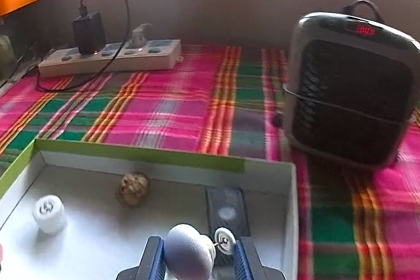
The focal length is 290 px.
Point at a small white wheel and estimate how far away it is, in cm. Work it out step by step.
Pixel: (191, 251)
Opposite edges: (165, 239), (211, 271)
Size in pixels = √((211 - 165)² + (271 - 239)²) = 56 px
Physical size ≈ 2.2 cm
Distance from the camera = focal length · physical size / size in pixels = 290 · 2.2 / 56 = 11.4 cm
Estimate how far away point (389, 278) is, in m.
0.167
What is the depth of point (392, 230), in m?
0.196
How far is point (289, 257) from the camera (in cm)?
16.2
